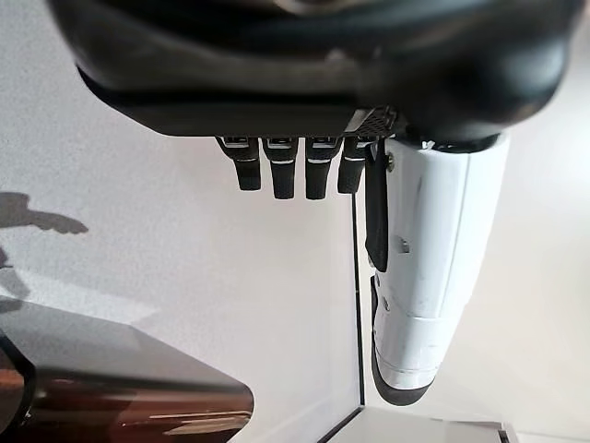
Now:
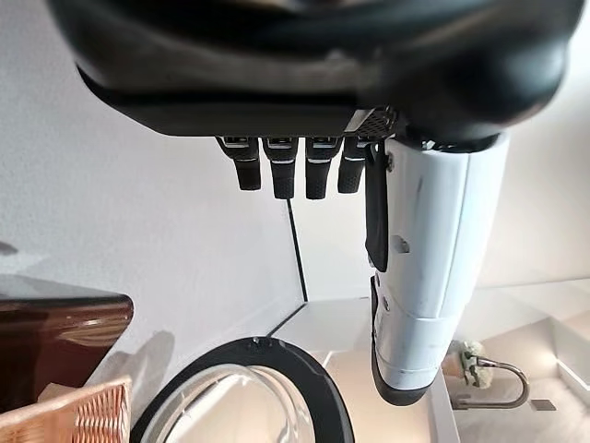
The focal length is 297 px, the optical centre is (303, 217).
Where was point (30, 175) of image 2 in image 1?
[164, 234]
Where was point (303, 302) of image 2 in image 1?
[359, 405]
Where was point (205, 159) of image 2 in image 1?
[295, 234]
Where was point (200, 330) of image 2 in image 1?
[261, 417]
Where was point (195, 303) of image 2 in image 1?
[262, 383]
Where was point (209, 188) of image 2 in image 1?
[294, 263]
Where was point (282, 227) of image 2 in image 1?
[350, 312]
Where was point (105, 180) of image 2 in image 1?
[216, 245]
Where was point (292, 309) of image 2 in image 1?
[349, 410]
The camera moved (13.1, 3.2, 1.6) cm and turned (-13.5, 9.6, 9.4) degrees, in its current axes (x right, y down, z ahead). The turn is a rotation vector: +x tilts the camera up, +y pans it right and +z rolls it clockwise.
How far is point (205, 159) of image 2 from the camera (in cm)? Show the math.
Same point in image 1: (295, 234)
Lens distortion: small
Without the rotation = (295, 234) rotated by (13.5, -9.6, -9.4) degrees = (241, 169)
Shift in x = 241 − 205 = 36 px
Pixels from centre = 241 − 303 = -62 px
Depth = (focal length × move right − pixels from centre × move ahead) / shift = (297 × 13.1 − (-62) × 1.6) / 36 = (3890.7 − (-99.2)) / 36 = 3989.9 / 36 = 110.8 cm
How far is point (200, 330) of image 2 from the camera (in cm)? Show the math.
Same point in image 1: (261, 417)
Lens distortion: small
Without the rotation = (261, 417) rotated by (13.5, -9.6, -9.4) degrees = (242, 339)
Shift in x = 242 − 200 = 42 px
Pixels from centre = 242 − 303 = -61 px
Depth = (focal length × move right − pixels from centre × move ahead) / shift = (297 × 13.1 − (-61) × 1.6) / 42 = (3890.7 − (-97.6)) / 42 = 3988.3 / 42 = 95.0 cm
